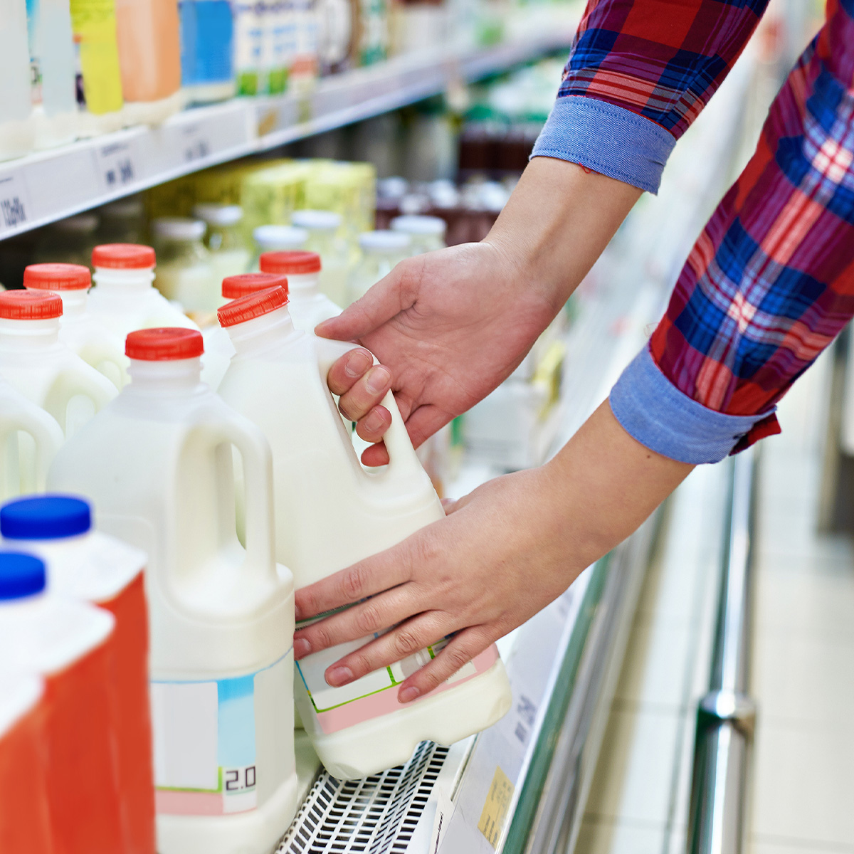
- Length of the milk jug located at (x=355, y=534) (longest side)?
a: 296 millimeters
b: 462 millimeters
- a
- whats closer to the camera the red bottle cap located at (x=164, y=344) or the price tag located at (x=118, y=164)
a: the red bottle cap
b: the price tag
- a
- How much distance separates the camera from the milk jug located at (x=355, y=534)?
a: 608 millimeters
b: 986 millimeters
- b
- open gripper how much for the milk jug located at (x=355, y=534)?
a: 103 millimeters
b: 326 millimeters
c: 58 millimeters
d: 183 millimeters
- a
